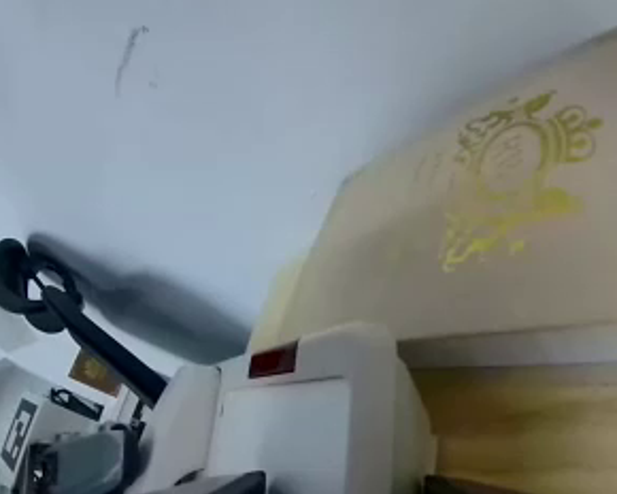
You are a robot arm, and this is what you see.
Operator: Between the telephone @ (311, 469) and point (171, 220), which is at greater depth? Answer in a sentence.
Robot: Of the two, the telephone @ (311, 469) and point (171, 220), the farther is point (171, 220).
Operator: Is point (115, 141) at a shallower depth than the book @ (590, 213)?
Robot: No.
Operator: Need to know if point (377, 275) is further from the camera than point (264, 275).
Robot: No.
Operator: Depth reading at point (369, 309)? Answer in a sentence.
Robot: Point (369, 309) appears at a camera distance of 137 millimetres.
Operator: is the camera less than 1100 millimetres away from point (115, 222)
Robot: Yes.
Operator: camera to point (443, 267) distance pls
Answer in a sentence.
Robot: Looking through the camera, point (443, 267) is about 115 millimetres away.
